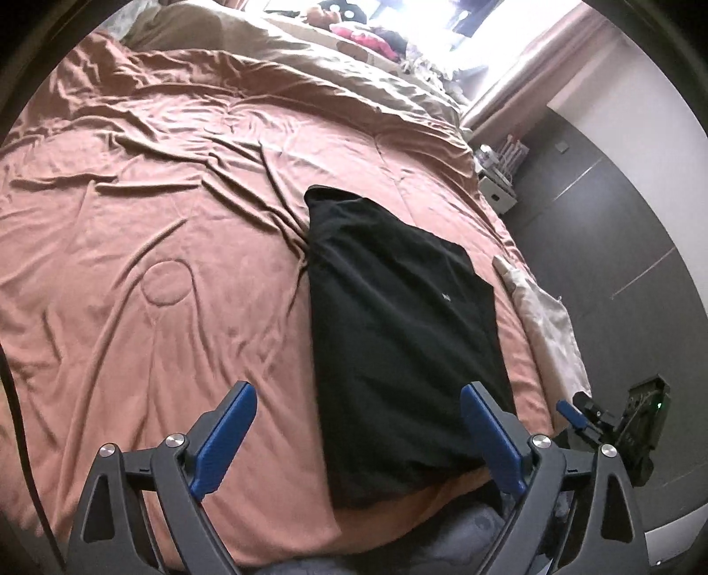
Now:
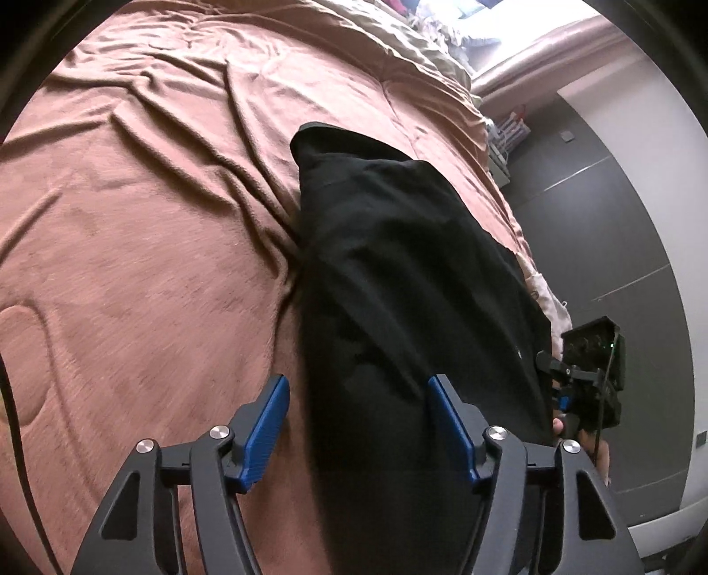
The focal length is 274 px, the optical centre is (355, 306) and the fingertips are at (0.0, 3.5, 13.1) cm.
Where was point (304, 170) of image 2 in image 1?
[310, 209]
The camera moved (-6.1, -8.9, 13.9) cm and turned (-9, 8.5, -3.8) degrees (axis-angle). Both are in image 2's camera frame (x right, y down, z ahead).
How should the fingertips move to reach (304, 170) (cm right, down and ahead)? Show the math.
Same point in image 1: (310, 209)
Lens distortion: large, but it mostly cancels out here
With the camera's turn undone = (310, 209) rotated by (9, -8.5, 3.8) degrees = (271, 148)
Shift in x = 271 - 304 = -33 px
Pixels from centre = 271 - 355 = -84 px
Depth = (focal length · move right - pixels from centre · move ahead) / shift = (274 · (-6.1) - (-84) · 13.9) / (-33) = (-1671.4 - (-1167.6)) / (-33) = -503.8 / (-33) = 15.3 cm
Right of the camera ≈ -3.2 cm
Down from the camera ≈ -8.5 cm
From the fingertips = (right, down, depth) - fingertips = (-3.2, -8.5, 15.3) - (0.0, 3.5, 13.1) = (-3.2, -12.0, 2.2) cm
Between the fingers? no
